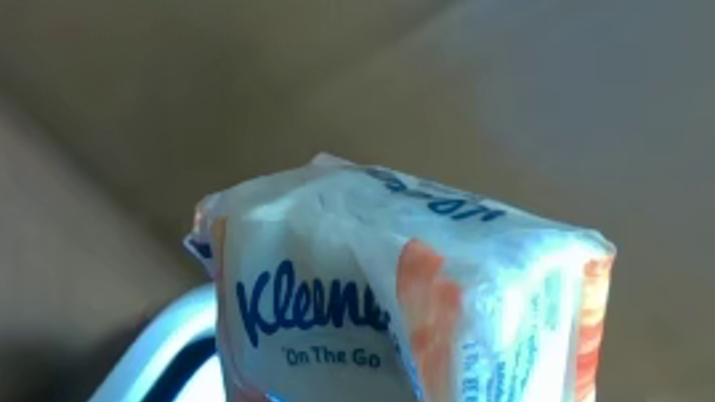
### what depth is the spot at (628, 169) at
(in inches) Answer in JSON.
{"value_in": 8.5}

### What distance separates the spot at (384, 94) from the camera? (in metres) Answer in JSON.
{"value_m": 0.231}

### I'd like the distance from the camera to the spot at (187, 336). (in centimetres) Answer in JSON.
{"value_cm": 20.7}

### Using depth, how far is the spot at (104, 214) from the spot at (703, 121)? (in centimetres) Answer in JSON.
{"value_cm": 19.6}

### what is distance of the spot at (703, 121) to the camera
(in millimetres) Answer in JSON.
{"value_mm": 198}

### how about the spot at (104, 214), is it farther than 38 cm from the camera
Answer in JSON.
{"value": false}

